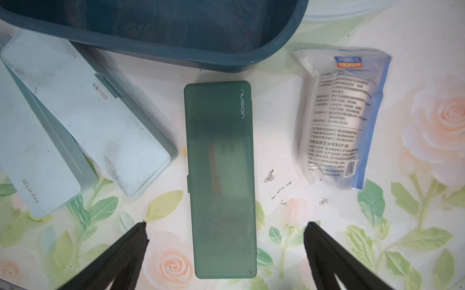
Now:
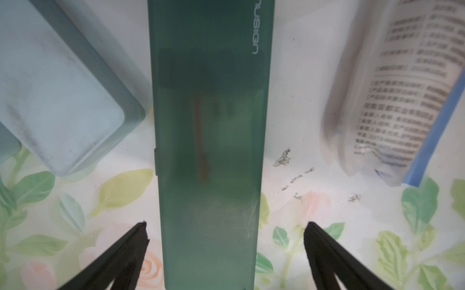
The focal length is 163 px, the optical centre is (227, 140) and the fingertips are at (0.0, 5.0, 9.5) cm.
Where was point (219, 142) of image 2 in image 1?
[226, 169]
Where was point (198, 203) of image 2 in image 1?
[215, 209]
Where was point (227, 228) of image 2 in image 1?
[235, 226]
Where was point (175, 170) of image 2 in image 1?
[200, 188]
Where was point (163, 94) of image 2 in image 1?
[192, 143]
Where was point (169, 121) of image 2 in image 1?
[196, 158]
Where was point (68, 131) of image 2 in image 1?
[137, 169]
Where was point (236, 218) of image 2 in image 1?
[241, 217]
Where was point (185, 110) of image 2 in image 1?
[205, 151]
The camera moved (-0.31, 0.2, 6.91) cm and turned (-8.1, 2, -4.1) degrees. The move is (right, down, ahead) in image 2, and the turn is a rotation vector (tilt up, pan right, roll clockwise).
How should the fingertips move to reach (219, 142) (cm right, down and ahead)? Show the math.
In image 1: (226, 169)
Lens distortion: small
Without the rotation = (226, 169) rotated by (8.1, -2, 4.1) degrees = (219, 145)
Disparity in y = 145 - 142 = 3 px, too small to triangulate
Depth ≈ 10.5 cm
Right of the camera = (x - centre x) * depth / focal length = (219 - 227) * 10.5 / 163 = -0.5 cm
Down from the camera = (y - centre y) * depth / focal length = (142 - 140) * 10.5 / 163 = 0.1 cm
Offset = (right, down, depth) - fingertips = (-0.5, 0.1, 10.5) - (0.0, 5.0, 9.5) = (-0.5, -4.9, 1.0) cm
Would closing now pinch that exact spot? no
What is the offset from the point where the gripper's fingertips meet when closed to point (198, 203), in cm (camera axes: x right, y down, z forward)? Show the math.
In image 1: (215, 209)
Lens distortion: small, but non-square pixels can throw off triangulation
Depth ≈ 11.3 cm
Right of the camera ≈ -2.0 cm
Down from the camera ≈ 4.1 cm
Offset = (right, down, depth) - fingertips = (-2.0, 4.1, 11.3) - (0.0, 5.0, 9.5) = (-2.0, -0.9, 1.8) cm
Would closing now pinch that exact spot? no
